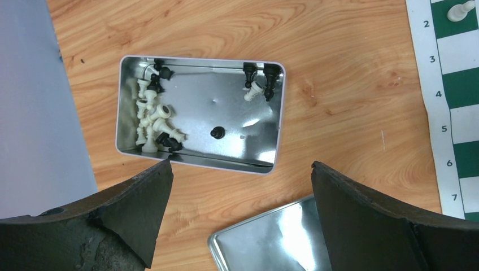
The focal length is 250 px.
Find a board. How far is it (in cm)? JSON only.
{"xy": [444, 39], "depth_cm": 24.9}
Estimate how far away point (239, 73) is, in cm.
29.9
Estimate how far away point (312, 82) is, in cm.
28.1
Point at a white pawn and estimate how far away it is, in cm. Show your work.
Position in the image: (160, 125)
Edge pixels: (154, 122), (184, 137)
Size in pixels = sqrt((184 - 154)**2 + (137 - 122)**2) = 34 px
Real size ~ 4.1 cm
Distance = focal length * real size / size in pixels = 250 * 4.1 / 34 = 30.1 cm
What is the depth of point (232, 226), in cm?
30.7
